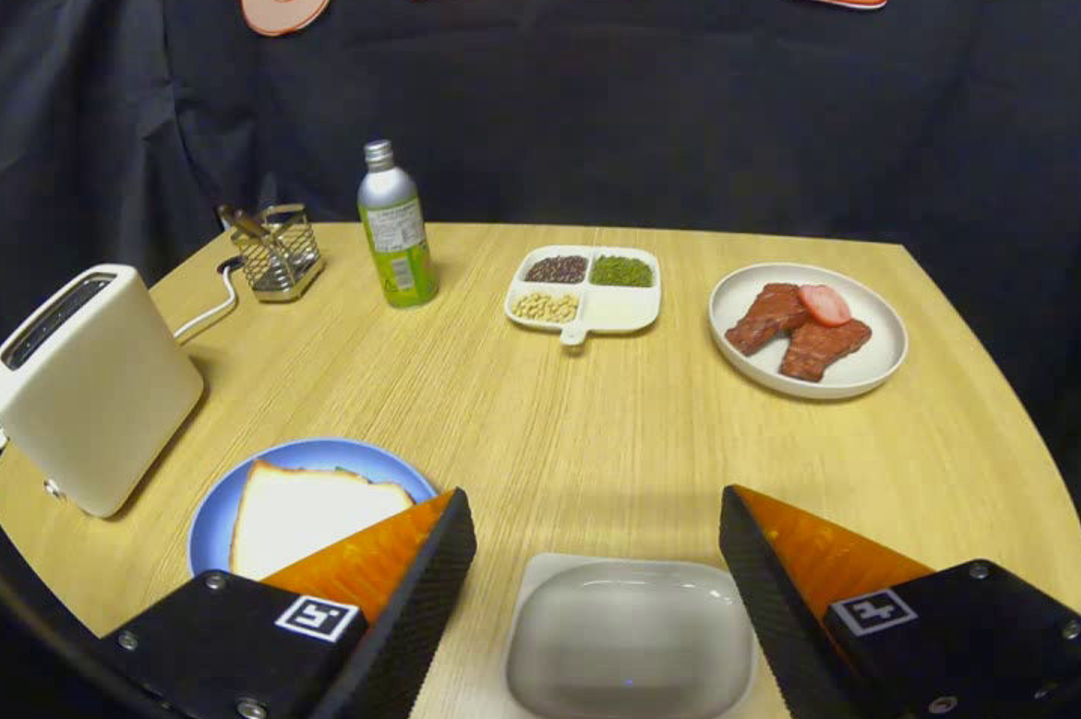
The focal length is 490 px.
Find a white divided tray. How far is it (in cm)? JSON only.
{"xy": [615, 307], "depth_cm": 49.1}
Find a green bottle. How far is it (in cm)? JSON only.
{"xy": [386, 194], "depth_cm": 44.0}
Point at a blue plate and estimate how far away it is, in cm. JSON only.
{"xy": [319, 455], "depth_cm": 30.7}
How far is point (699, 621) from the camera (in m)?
0.226
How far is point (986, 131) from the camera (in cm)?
51.7
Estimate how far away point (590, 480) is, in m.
0.331
